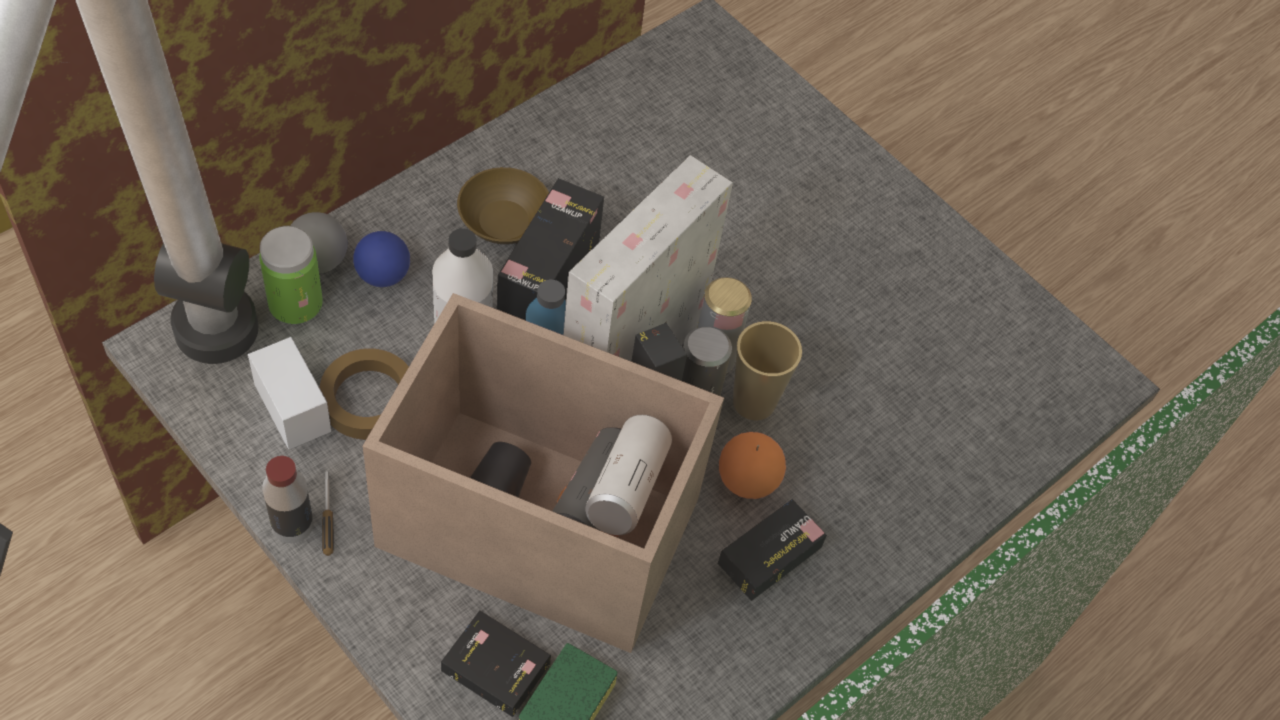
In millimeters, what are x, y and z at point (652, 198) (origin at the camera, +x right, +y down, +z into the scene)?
(13, -169, 1648)

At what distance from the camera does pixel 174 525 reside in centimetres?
248.3

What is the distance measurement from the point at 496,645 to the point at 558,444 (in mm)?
252

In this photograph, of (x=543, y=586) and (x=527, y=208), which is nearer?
(x=543, y=586)

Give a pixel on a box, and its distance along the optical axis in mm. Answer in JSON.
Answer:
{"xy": [290, 393], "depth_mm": 1716}

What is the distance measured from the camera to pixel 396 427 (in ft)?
5.125

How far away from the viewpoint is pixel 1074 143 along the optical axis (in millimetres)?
3096

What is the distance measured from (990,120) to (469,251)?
5.600ft

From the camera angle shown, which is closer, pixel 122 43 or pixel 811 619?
pixel 122 43

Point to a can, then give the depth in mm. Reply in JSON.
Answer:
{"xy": [629, 475], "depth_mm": 1549}

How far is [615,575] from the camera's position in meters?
1.524

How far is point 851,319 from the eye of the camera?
1918 millimetres

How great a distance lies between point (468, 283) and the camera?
1717 millimetres

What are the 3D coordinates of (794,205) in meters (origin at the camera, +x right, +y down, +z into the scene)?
(0.197, -0.197, 2.007)

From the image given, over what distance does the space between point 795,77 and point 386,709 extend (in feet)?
3.620

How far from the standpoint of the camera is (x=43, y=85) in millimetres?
1659

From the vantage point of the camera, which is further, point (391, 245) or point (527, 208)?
point (527, 208)

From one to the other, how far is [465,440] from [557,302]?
7.84 inches

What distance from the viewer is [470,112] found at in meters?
2.242
